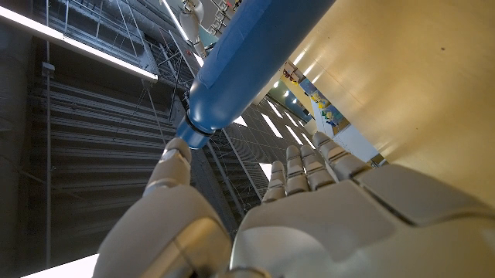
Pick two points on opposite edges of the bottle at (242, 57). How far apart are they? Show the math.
True size ≈ 6.2 cm
Edge pixels: (220, 39), (269, 79)
Apparent size = √((269 - 220)² + (79 - 39)²) = 63 px
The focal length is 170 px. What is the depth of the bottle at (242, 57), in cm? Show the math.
Distance = focal length × true size / apparent size = 170 × 6.2 / 63 = 16.7 cm
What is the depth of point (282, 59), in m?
0.177
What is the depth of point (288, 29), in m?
0.157
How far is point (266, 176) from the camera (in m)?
3.682
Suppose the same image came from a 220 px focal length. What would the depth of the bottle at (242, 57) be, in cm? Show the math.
Distance = focal length × true size / apparent size = 220 × 6.2 / 63 = 21.7 cm
